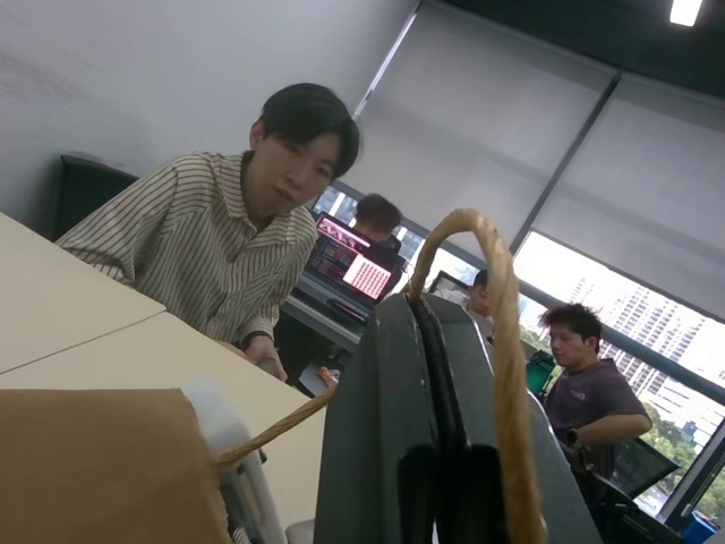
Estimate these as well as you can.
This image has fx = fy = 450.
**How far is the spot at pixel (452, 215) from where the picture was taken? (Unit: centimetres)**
7.8

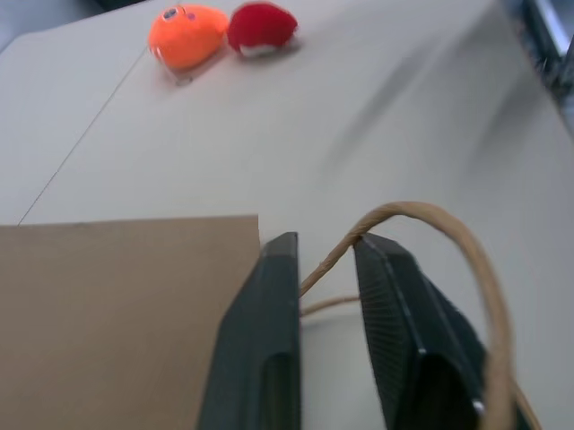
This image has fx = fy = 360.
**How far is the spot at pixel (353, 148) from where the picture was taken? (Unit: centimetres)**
24.5

